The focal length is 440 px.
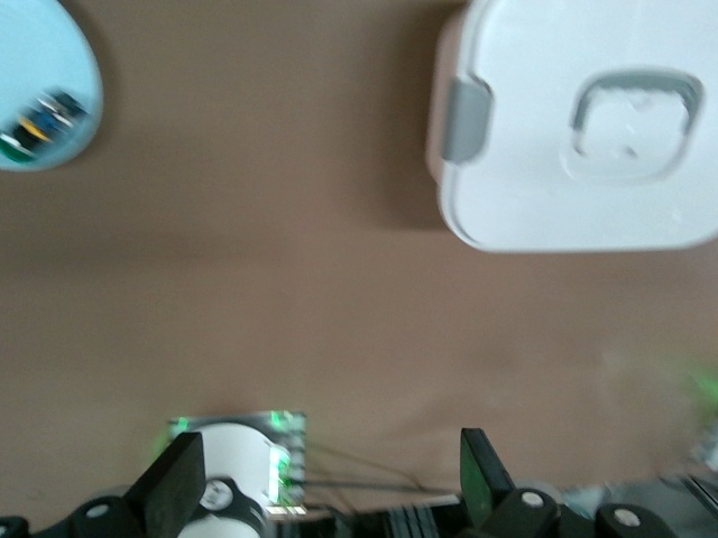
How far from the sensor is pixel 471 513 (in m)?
0.13

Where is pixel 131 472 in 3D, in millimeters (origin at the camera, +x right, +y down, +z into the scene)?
(-356, 307, 665)

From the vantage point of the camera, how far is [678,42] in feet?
1.14

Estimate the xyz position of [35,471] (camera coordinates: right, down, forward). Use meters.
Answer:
(-0.479, 0.289, 0.632)

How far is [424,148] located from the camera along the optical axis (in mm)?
507

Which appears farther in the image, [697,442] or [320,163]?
[697,442]

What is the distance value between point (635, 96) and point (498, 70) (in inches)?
5.22

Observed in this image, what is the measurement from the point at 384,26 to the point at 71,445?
693 mm

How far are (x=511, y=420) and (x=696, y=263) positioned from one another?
0.38m

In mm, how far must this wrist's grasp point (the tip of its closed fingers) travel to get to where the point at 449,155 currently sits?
266

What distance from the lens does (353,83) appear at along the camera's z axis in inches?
18.20

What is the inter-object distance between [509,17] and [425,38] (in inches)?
6.13

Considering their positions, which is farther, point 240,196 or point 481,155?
point 240,196

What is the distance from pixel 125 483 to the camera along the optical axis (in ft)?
2.21

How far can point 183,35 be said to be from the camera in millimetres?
417

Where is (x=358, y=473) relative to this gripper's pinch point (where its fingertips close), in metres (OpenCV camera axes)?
(0.003, 0.284, 0.586)

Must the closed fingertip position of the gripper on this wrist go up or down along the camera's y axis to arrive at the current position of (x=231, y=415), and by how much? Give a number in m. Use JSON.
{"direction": "down", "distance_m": 0.148}

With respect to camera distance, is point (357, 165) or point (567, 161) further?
point (357, 165)

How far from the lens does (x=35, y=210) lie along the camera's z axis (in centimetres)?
46.8

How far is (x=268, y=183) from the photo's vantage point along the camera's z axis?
49.6cm

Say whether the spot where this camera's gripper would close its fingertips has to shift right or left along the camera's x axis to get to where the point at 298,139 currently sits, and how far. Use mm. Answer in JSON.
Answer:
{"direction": "left", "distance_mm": 60}

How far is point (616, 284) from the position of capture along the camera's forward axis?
65.1 cm

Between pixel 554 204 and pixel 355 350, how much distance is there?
1.124ft

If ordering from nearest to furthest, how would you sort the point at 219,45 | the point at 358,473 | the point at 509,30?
1. the point at 509,30
2. the point at 219,45
3. the point at 358,473

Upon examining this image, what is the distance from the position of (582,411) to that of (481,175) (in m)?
0.60

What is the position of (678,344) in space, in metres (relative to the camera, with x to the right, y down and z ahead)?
(0.540, 0.121, 0.737)

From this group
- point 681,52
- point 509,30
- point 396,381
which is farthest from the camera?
point 396,381
